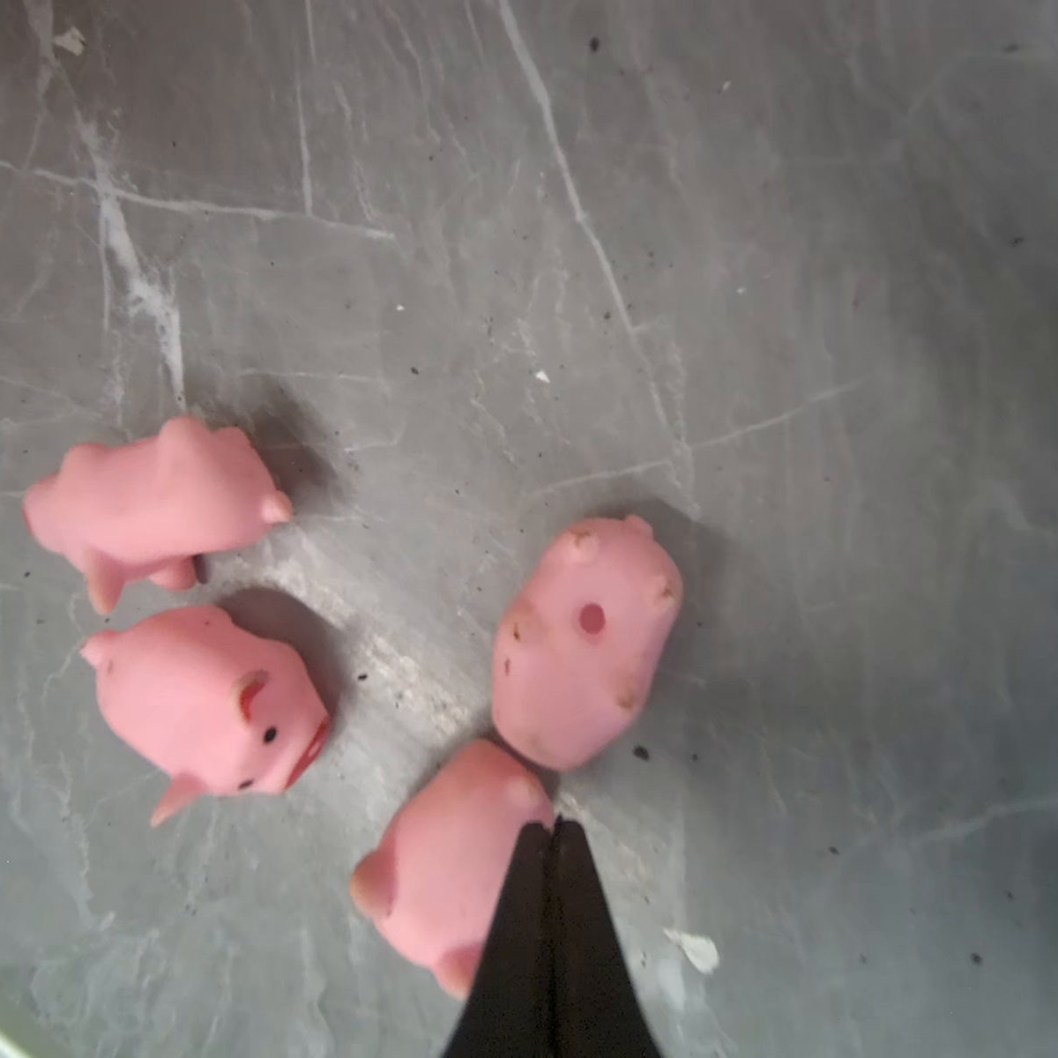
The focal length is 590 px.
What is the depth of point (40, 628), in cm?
14.9
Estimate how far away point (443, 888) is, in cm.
11.5
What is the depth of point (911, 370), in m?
0.127
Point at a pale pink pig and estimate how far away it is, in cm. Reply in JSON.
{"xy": [208, 696], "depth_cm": 11.6}
